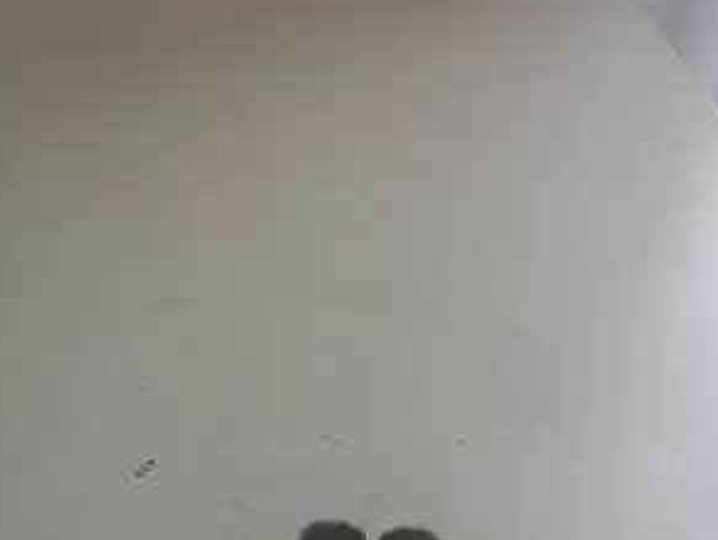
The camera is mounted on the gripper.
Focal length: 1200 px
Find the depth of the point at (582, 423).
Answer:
382 millimeters
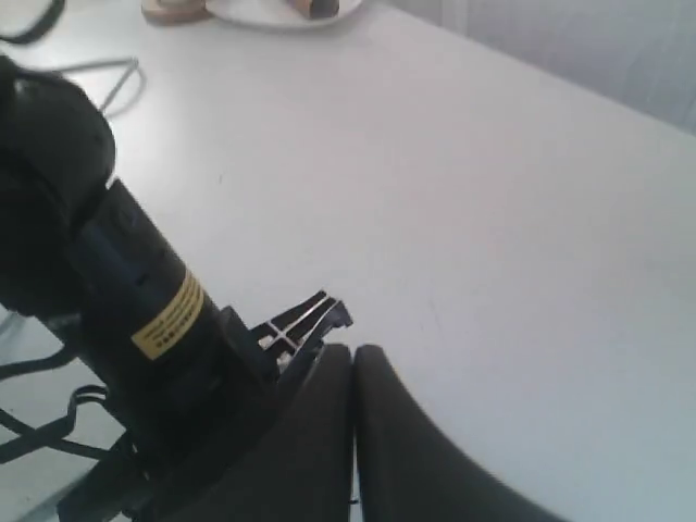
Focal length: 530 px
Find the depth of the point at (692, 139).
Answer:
583 millimeters
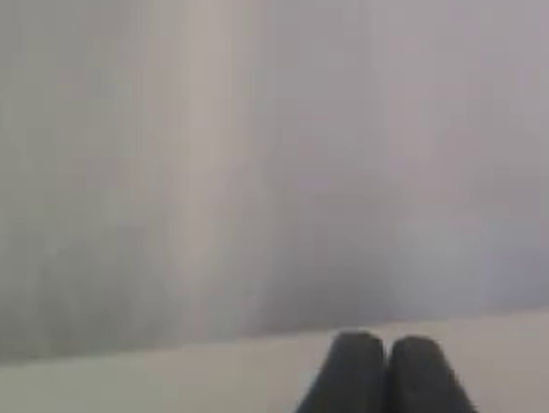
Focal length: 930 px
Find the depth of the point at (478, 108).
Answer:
671 millimeters
